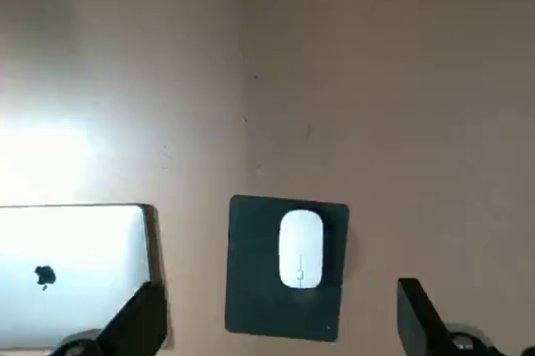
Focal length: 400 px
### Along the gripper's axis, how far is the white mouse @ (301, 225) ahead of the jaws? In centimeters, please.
35.8 centimeters

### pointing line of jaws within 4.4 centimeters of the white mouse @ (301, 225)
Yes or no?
No

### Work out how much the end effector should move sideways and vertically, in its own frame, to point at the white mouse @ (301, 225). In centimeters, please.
Right by 0.1 centimeters, down by 9.6 centimeters

